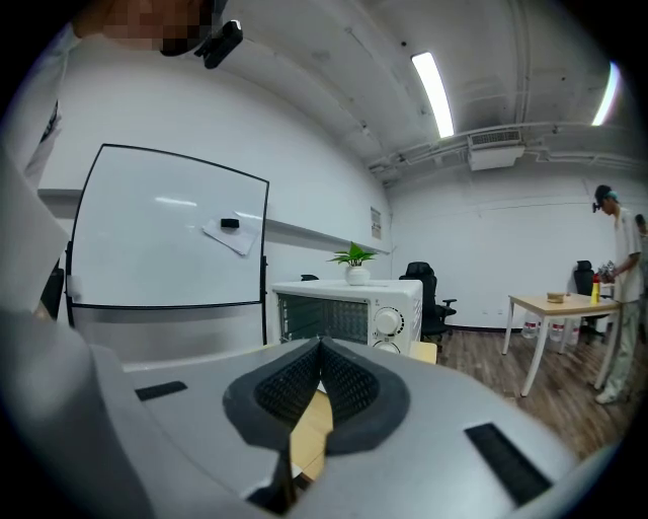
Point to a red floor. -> I don't see any red floor in this image.
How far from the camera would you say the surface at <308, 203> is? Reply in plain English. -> The depth at the surface at <308, 203> is 1.47 m.
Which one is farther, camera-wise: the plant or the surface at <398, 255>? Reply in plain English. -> Of the plant and the surface at <398, 255>, the one sitting further away is the surface at <398, 255>.
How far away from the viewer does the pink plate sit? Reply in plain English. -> I can't answer that: there isn't a pink plate in the photo.
